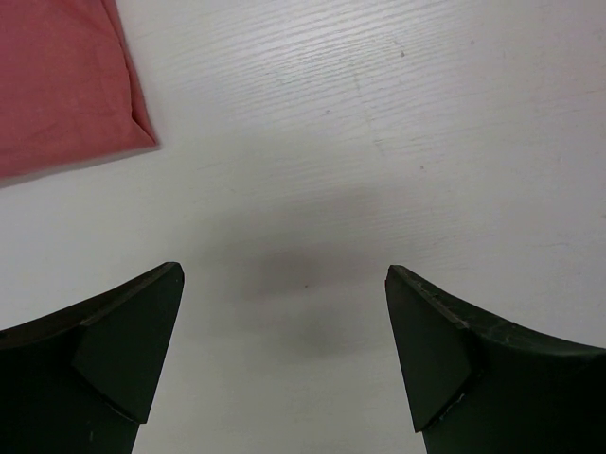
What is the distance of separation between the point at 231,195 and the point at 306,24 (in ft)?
0.39

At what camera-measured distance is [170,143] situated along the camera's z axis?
0.830 ft

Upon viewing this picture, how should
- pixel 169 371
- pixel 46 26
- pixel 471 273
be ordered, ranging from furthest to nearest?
pixel 169 371
pixel 471 273
pixel 46 26

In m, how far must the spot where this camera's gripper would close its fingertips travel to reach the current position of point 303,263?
0.12

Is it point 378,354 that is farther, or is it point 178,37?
point 378,354

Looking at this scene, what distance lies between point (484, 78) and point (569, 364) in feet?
0.76

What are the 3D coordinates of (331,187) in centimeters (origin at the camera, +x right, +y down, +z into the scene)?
(2.5, -2.9, 25.5)

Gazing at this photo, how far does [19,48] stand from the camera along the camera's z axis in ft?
0.71

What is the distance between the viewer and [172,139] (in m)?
0.25

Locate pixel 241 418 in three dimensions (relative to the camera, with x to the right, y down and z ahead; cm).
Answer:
(-4.5, 15.7, 30.8)

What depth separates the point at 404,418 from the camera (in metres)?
0.30

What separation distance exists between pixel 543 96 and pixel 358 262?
16.0 centimetres

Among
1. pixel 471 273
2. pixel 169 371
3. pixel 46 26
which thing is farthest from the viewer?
pixel 169 371

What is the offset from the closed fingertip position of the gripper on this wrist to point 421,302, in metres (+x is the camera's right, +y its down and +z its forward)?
(0.042, 0.004, -0.043)

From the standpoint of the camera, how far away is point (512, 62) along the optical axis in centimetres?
23.0

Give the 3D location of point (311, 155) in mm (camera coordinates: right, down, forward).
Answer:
(10, -51, 251)

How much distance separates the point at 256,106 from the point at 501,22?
16.0cm

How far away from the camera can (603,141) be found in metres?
0.24

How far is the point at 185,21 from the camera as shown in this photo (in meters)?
0.23

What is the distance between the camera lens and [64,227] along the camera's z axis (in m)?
0.27

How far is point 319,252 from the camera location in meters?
0.27

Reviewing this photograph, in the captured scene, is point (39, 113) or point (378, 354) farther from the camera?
point (378, 354)

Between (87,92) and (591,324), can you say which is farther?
(591,324)

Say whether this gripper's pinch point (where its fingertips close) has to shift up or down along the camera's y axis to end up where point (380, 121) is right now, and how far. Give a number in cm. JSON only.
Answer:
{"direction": "up", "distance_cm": 8.8}

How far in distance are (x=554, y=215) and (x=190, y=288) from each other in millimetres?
263

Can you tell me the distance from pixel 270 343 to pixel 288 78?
7.59 inches

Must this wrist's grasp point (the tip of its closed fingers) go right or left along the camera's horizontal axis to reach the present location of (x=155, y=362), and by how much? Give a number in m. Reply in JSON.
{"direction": "left", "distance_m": 0.042}
